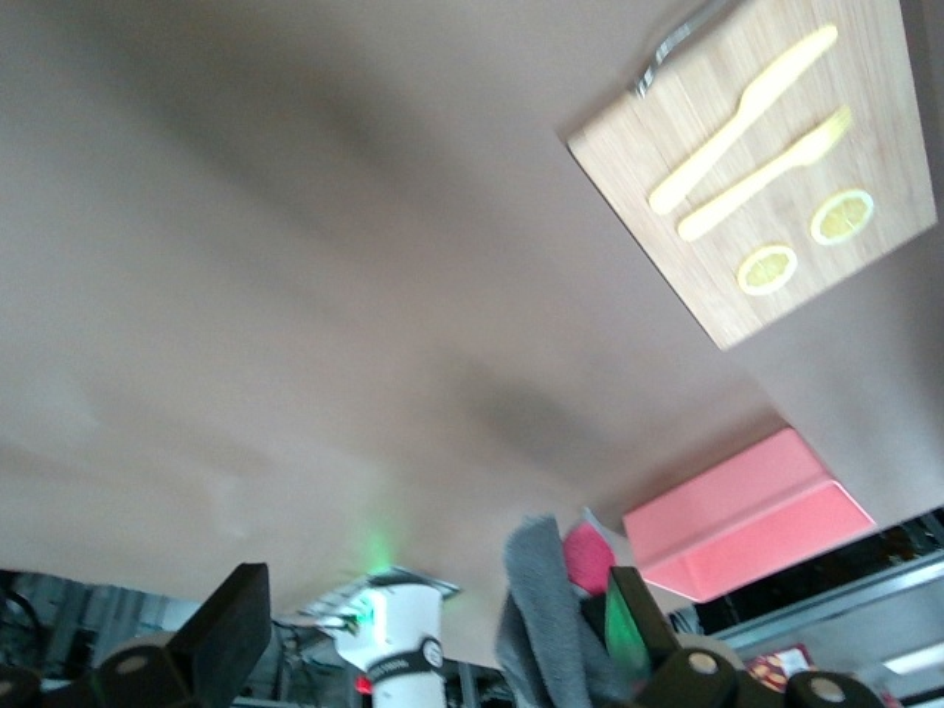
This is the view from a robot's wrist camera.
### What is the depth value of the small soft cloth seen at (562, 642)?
13.9 inches

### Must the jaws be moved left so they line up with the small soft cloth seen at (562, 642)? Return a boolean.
False

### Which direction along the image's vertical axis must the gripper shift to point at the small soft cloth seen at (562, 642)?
Down

